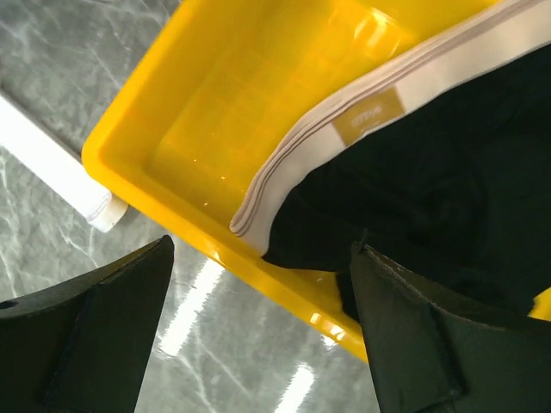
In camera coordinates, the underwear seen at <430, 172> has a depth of 0.262 metres.
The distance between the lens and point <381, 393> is 0.107 metres.
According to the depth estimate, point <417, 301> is 0.083 metres from the camera.
